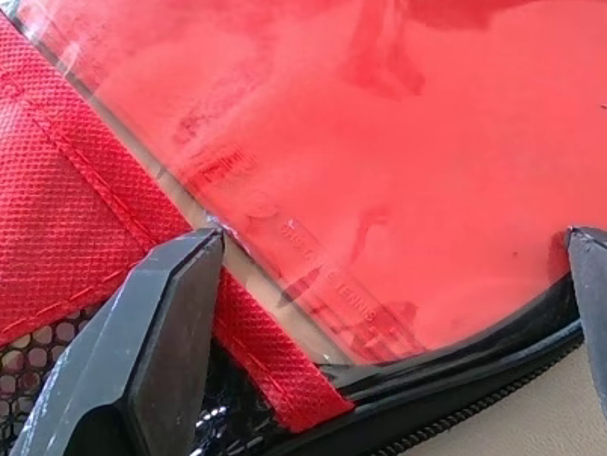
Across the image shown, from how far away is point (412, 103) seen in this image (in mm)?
147

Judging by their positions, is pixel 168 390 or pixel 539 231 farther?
pixel 539 231

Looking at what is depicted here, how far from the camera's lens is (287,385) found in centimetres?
12.0

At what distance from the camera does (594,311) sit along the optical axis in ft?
0.35

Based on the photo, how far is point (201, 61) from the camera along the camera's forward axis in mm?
150

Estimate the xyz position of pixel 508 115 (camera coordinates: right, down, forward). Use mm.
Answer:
(51, -28, 145)

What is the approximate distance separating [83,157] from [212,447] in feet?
0.22

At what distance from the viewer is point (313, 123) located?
0.15 metres

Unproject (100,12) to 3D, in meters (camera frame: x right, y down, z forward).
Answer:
(-0.051, -0.054, 0.152)

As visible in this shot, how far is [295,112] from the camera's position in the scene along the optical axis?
146 mm

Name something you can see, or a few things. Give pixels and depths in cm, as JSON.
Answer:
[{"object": "pocket", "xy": [97, 230], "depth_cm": 12.6}]

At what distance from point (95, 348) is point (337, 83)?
9.1cm

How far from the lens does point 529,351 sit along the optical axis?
0.12 meters

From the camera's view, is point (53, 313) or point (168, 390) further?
point (53, 313)

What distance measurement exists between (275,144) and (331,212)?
0.071 feet

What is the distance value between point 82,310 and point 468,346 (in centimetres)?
8.0

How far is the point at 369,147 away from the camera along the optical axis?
14.4 centimetres

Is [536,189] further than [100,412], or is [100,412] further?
[536,189]
